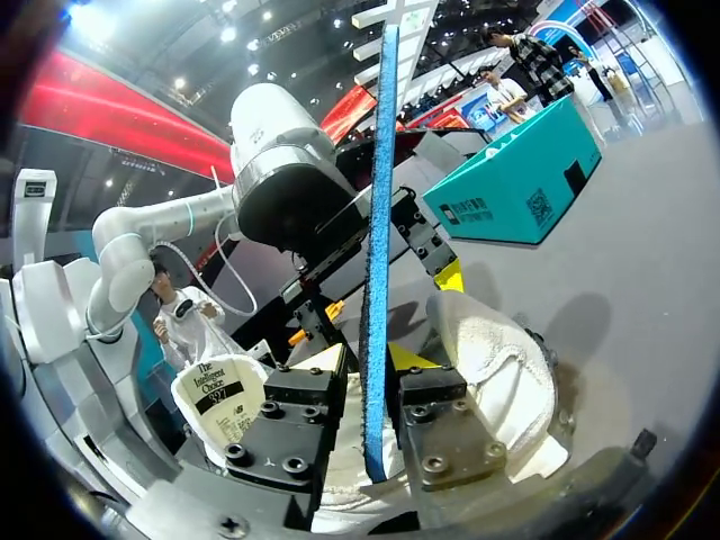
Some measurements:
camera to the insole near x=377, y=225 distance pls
Estimated at 3.0in.
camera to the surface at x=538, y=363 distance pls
Estimated at 3.0in.
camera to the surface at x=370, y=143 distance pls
Estimated at 96.1in.
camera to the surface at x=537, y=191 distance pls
Estimated at 10.4in.
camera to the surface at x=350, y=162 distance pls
Estimated at 101.0in.
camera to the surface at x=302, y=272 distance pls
Estimated at 7.5in.
